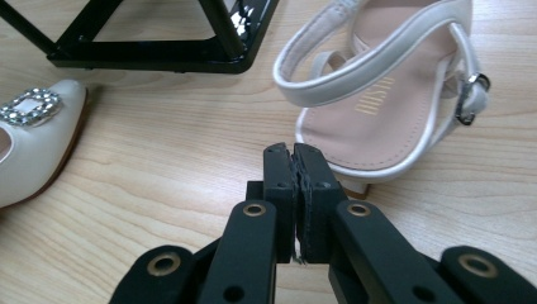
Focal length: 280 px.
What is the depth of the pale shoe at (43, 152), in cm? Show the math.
Physical size ≈ 8.8 cm
Edges: (43, 89), (43, 190)
Size in pixels = 190 - 89 = 101 px
Distance from the camera = focal length * physical size / size in pixels = 280 * 8.8 / 101 = 24.4 cm
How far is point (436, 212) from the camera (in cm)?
14.5
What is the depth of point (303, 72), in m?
0.215
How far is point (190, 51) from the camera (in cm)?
24.9
